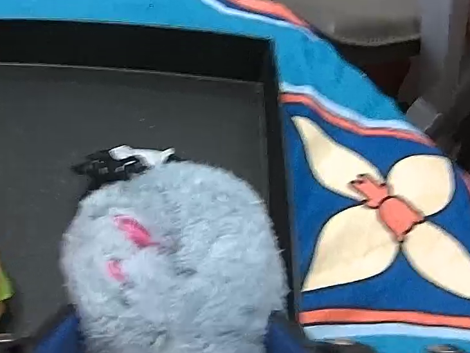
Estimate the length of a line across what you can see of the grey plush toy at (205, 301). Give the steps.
Physical span ≈ 5.6 cm
Endpoints: (82, 335), (285, 279)
Apparent span = √((285 − 82)² + (335 − 279)²) = 211 px
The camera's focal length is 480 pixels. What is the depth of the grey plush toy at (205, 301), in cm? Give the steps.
Distance from the camera = focal length × physical span ÷ apparent span = 480 × 5.6 ÷ 211 = 12.7 cm
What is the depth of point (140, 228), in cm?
13.0
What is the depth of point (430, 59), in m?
0.449
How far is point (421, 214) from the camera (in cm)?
22.5
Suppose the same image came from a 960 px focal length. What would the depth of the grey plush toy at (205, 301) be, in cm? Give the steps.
Distance from the camera = focal length × physical span ÷ apparent span = 960 × 5.6 ÷ 211 = 25.5 cm
